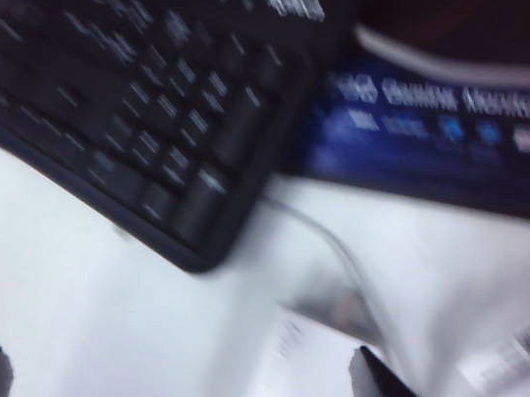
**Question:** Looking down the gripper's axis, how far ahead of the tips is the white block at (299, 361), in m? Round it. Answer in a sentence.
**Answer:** Depth-wise, along the approach, the white block at (299, 361) lies in front of the fingers by 0.05 metres.

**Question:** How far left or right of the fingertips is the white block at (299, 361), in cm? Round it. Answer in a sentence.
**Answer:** Relative to the jaws, the side-to-side position of the white block at (299, 361) is 4 centimetres to the right.

